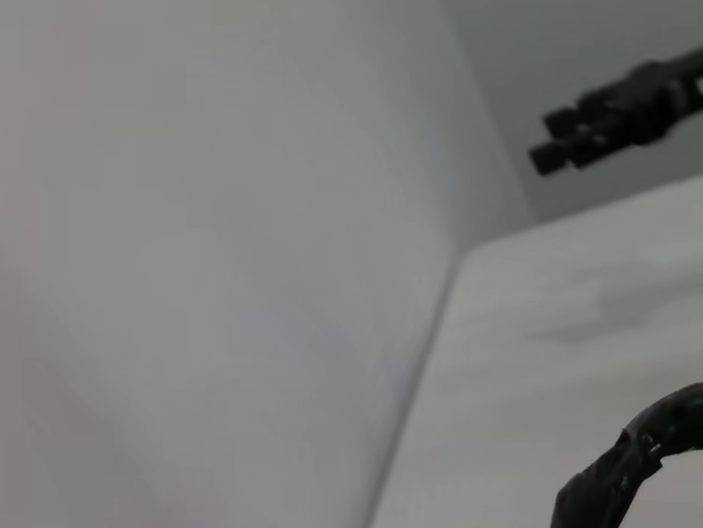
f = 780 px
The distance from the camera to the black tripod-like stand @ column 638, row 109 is 0.500 m.
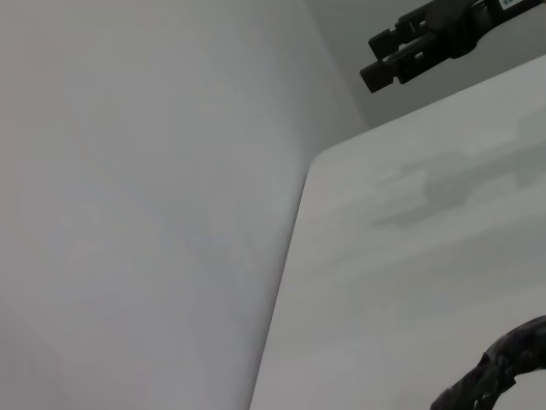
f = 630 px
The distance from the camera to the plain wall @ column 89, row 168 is 0.424 m.
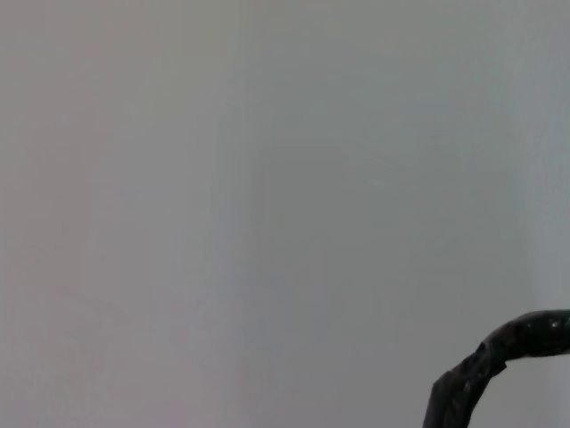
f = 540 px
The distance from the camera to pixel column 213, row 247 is 0.382 m.
